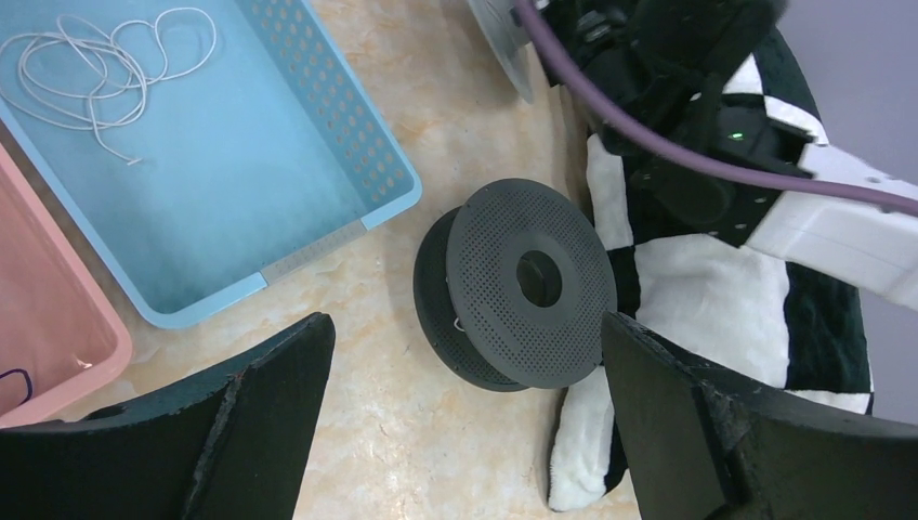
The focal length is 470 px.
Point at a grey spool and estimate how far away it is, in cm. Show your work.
Location: (530, 278)
Edge pixels: (485, 186), (577, 380)
Size in the image = sqrt((577 - 485)^2 + (380 - 186)^2) = 215 px
Physical size ≈ 19.5 cm
Depth = focal length * physical size / size in the image = 470 * 19.5 / 215 = 42.6 cm
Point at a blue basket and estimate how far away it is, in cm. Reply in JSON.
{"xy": [272, 173], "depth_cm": 39.6}
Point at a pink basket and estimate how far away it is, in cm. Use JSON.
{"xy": [65, 340], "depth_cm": 29.2}
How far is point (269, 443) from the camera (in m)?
0.10
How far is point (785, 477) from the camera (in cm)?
6.3
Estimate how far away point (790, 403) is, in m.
0.08
